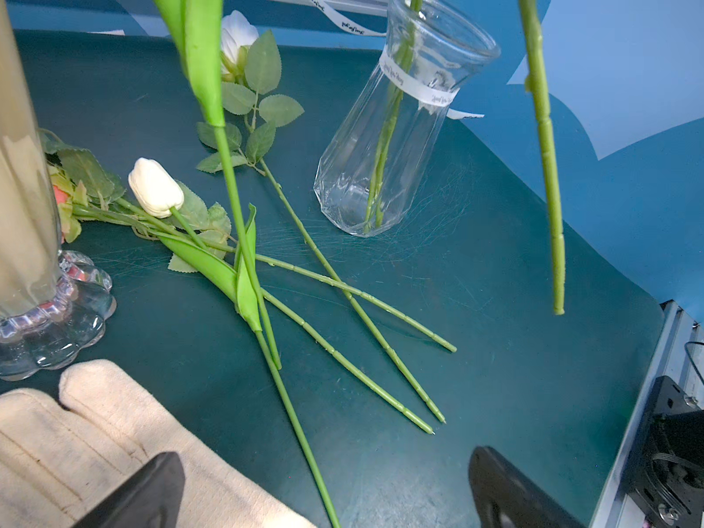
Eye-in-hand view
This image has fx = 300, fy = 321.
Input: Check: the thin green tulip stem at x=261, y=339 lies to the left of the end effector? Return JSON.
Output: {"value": true}
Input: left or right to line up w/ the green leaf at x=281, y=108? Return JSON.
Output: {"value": "left"}
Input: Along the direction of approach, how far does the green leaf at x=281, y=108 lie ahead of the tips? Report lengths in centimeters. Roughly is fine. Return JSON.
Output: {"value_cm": 34}
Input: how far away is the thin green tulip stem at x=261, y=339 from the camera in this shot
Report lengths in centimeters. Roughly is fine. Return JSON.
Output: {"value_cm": 23}
